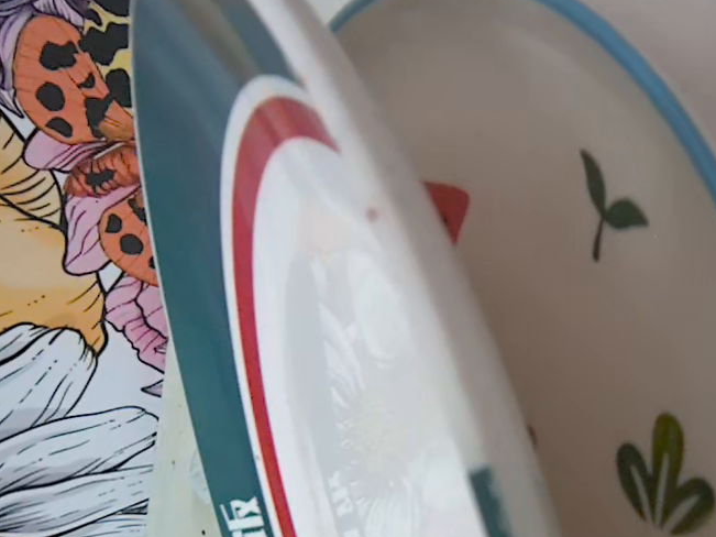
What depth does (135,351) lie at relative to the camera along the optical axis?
0.522 m

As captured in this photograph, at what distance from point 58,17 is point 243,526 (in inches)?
11.33

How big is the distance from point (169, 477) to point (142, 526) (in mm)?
107

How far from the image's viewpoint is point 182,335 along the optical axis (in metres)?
0.226

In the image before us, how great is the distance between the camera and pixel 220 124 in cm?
17.0

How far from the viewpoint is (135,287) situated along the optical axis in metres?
0.508

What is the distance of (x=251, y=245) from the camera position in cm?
19.0

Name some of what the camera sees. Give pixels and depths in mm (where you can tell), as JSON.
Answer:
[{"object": "watermelon-print plate", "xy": [674, 331]}, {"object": "teal-and-red-rimmed plate", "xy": [377, 502], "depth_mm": 175}]

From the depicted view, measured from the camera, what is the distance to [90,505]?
55.5 centimetres

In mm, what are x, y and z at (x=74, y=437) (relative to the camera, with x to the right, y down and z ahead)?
(-166, 104, 531)

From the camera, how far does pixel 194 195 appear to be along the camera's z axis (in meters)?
0.192

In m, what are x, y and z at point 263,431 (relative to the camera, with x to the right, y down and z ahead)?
(-0.025, 0.043, 0.220)

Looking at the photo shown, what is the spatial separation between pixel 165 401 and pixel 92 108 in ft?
0.497

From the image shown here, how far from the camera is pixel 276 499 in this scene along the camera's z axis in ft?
0.729
